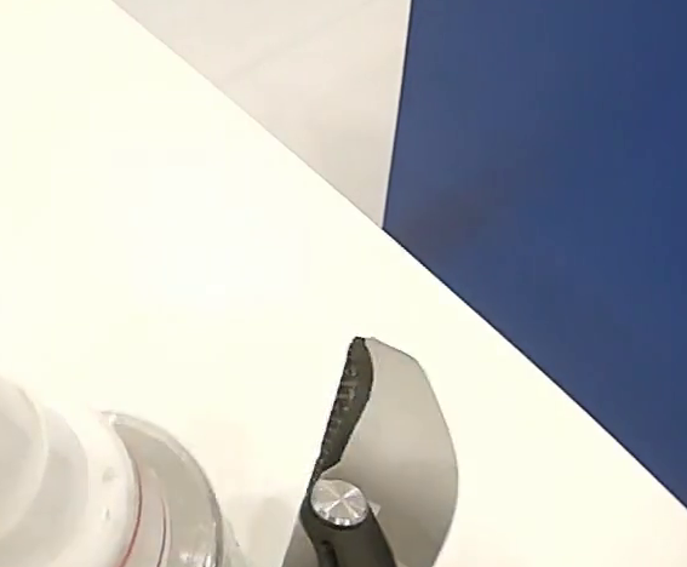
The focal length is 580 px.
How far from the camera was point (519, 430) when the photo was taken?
18.6 centimetres

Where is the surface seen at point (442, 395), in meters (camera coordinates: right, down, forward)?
(0.029, 0.035, 0.192)

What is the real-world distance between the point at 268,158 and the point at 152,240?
0.214ft

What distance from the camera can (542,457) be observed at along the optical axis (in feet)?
0.594

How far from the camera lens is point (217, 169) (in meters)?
0.257

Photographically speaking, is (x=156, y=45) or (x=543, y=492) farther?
(x=156, y=45)

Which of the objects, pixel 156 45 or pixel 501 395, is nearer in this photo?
pixel 501 395

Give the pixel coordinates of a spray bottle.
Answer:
(3,496)

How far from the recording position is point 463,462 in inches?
7.07

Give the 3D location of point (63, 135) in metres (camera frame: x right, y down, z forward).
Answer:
(-0.138, -0.075, 0.272)

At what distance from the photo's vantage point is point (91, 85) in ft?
0.973

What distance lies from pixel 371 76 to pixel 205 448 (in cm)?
144.4

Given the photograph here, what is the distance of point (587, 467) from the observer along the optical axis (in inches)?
7.09

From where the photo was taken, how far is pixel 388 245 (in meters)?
0.231

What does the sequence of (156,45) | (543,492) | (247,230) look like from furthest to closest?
(156,45), (247,230), (543,492)

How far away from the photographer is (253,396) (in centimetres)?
18.8

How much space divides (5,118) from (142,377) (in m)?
0.184

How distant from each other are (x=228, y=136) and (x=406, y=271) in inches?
4.31
